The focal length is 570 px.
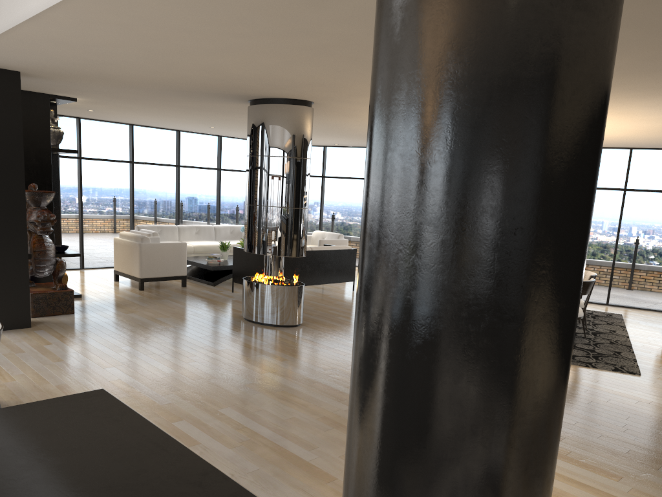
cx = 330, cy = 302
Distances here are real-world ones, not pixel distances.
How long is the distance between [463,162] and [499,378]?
2.58ft

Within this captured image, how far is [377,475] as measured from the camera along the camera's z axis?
2.27 meters

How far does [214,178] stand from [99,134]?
8.44 ft

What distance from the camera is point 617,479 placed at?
3679mm

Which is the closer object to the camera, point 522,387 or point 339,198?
point 522,387

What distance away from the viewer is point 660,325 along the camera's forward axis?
28.7 ft

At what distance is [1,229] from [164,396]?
301 cm

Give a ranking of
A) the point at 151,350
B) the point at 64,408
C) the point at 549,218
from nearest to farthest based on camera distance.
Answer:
the point at 64,408 → the point at 549,218 → the point at 151,350

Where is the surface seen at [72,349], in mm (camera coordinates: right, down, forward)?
(-2594, 467, 5732)

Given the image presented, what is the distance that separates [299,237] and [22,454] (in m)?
5.78

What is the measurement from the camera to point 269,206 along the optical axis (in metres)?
6.90

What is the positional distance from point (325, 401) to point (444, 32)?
3.35 metres

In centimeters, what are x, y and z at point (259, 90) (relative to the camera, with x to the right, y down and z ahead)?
(-78, -231, 623)

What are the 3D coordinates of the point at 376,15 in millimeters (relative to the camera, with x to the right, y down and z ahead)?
(168, -1062, 2106)

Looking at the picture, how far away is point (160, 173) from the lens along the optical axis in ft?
37.7

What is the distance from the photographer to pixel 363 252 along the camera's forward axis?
7.34 ft

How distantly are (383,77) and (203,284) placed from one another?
820 centimetres

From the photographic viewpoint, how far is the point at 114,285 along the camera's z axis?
9329 mm

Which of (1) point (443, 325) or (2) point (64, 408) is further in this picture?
(1) point (443, 325)

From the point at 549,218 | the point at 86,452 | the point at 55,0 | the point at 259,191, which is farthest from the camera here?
the point at 259,191

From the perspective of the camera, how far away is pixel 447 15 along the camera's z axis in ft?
6.20

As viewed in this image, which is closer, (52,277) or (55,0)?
(55,0)

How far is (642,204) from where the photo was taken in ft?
32.1
